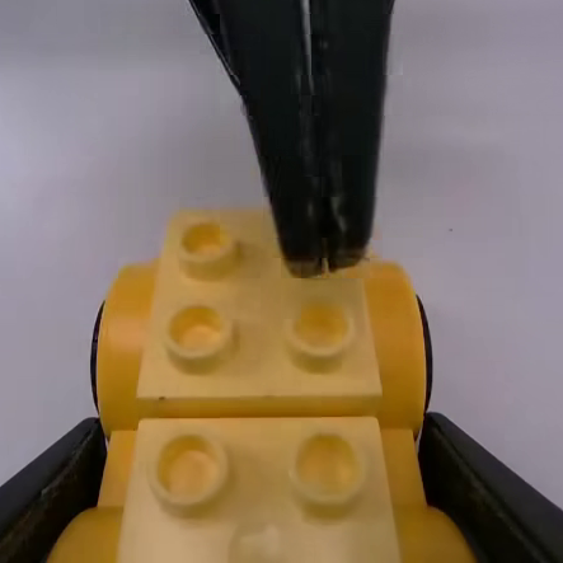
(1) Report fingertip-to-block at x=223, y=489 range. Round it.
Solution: 4cm
